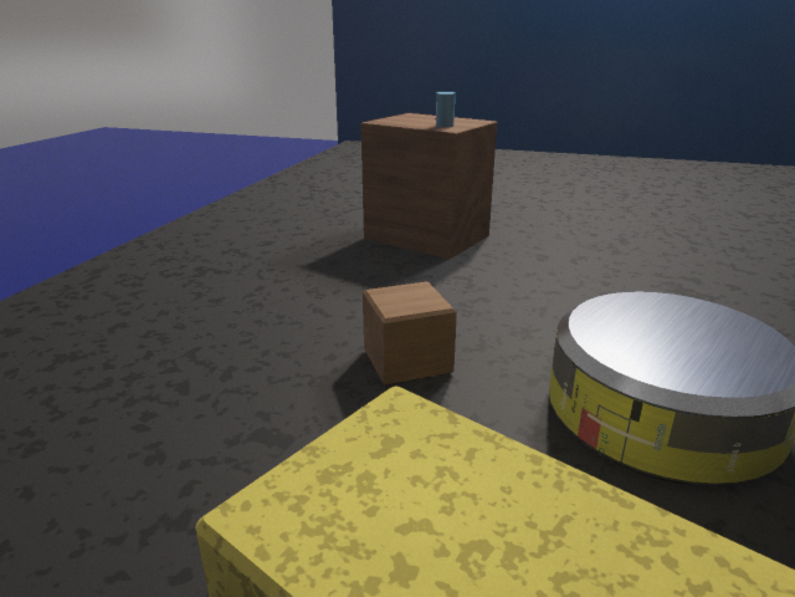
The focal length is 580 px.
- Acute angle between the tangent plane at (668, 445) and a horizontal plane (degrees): 90
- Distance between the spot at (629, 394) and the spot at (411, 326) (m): 0.09
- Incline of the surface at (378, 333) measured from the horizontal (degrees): 90
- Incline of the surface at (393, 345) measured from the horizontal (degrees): 90
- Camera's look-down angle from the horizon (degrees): 25
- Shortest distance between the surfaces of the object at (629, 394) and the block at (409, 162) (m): 0.14
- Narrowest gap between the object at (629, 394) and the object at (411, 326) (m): 0.04
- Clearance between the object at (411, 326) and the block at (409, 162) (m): 0.11
